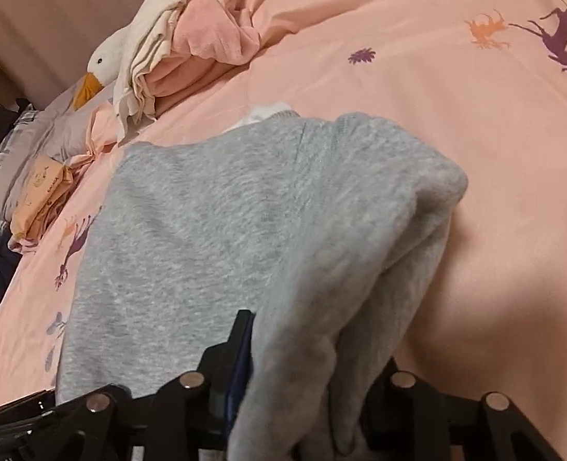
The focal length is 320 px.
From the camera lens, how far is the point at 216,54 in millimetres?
346

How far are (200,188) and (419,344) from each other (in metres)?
0.139

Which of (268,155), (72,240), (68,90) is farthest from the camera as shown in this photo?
(68,90)

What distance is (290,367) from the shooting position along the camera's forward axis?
7.5 centimetres

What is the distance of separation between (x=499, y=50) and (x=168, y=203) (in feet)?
0.898

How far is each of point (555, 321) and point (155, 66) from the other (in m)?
0.479

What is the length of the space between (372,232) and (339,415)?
0.173 ft

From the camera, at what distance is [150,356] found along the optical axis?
0.142 meters

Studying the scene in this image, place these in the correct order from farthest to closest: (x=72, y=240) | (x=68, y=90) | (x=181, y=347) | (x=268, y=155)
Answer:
(x=68, y=90), (x=72, y=240), (x=268, y=155), (x=181, y=347)

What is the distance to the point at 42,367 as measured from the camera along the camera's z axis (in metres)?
0.269

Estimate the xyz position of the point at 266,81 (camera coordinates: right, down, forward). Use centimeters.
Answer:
(-1.9, -16.1, 31.8)

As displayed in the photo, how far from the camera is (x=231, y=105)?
331mm

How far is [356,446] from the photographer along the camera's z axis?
0.243 ft

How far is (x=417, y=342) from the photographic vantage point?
0.377 ft

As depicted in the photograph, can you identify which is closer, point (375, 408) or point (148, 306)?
point (375, 408)

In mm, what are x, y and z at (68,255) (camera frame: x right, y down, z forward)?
(-310, 32, 381)

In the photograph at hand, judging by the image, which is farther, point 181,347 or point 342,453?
point 181,347

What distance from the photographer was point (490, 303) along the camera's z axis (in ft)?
0.351

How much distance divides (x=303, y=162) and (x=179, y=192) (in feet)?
0.278

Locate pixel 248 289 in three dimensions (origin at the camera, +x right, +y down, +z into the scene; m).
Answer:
(-0.014, 0.024, 0.126)

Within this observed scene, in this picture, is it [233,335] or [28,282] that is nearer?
[233,335]

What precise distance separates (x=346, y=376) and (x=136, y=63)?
44.3 centimetres

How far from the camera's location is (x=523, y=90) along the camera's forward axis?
5.97 inches
